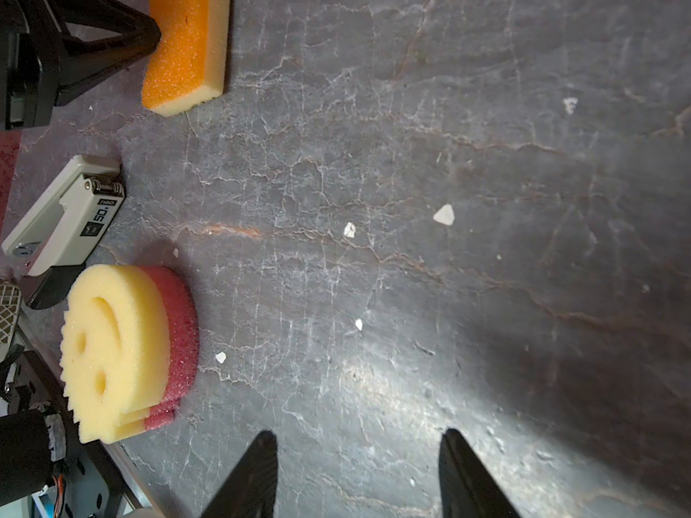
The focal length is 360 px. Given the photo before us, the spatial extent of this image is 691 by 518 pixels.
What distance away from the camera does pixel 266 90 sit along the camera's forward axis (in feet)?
0.705

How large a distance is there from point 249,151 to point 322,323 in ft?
0.360

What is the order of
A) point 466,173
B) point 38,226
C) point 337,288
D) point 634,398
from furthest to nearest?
1. point 38,226
2. point 337,288
3. point 466,173
4. point 634,398

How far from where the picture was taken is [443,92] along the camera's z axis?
158 mm

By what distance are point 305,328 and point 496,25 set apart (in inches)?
6.24

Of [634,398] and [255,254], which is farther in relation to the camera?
[255,254]

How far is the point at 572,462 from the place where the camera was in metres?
0.127

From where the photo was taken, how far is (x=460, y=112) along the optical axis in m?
0.153

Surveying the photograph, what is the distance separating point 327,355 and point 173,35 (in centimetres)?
21.8

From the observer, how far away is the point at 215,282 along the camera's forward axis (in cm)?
23.1

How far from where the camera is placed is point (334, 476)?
0.179 metres

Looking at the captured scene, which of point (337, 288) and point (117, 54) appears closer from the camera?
point (337, 288)

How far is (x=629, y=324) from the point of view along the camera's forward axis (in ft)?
0.393

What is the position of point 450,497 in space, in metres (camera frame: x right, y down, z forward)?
(0.025, 0.053, 0.086)

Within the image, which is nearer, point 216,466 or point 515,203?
point 515,203

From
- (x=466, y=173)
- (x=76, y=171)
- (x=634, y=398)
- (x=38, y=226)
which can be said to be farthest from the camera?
(x=38, y=226)

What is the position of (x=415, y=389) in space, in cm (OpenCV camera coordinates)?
(3.1, 5.4, 15.9)

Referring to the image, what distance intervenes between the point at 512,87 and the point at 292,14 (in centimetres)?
13.6

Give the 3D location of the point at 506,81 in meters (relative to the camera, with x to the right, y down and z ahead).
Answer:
(0.066, -0.068, 0.144)

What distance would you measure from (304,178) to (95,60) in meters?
0.137

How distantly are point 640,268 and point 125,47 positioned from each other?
28.7cm

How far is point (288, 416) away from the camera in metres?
0.195

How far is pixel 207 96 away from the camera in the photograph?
0.234 meters
